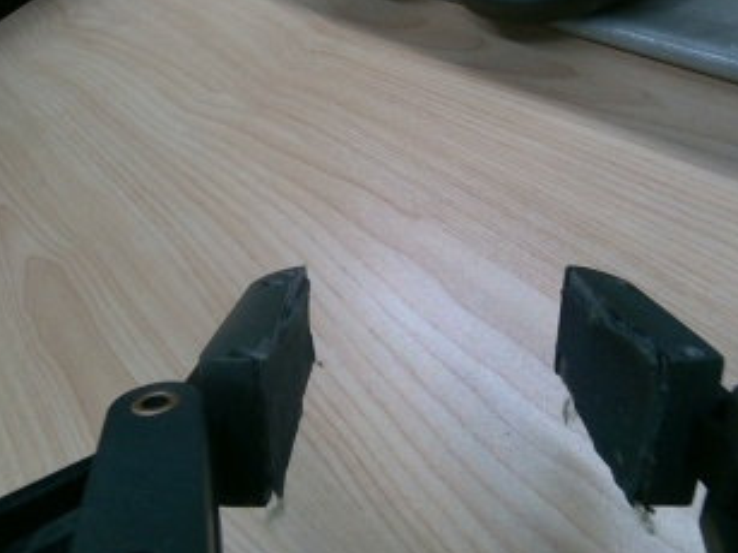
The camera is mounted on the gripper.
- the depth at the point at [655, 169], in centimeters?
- about 17.9cm
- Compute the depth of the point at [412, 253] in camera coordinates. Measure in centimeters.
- about 19.2cm
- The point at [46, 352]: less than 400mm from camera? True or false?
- true
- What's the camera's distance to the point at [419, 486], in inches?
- about 5.8in
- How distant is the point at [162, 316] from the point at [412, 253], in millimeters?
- about 104mm
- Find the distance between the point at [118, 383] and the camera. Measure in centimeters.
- about 20.1cm
